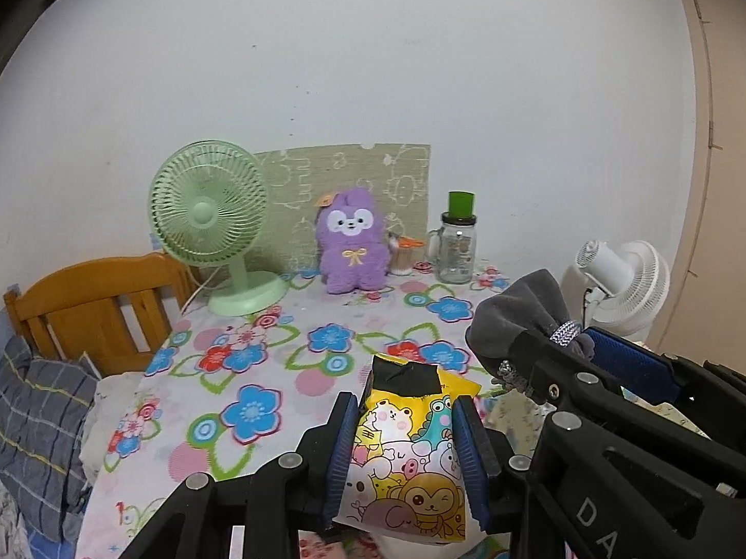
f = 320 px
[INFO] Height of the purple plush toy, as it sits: 163 mm
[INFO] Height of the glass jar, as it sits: 133 mm
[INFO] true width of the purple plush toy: 132 mm
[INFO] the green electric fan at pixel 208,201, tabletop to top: 302 mm
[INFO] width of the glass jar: 100 mm
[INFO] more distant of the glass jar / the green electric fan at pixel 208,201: The glass jar
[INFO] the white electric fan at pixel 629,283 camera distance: 685 mm
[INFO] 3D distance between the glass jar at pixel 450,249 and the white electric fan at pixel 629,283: 516 mm
